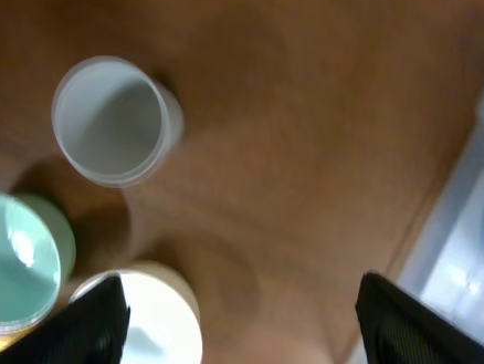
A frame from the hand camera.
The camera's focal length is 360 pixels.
What is the current distance between the fingertips and the green cup?
35.1cm

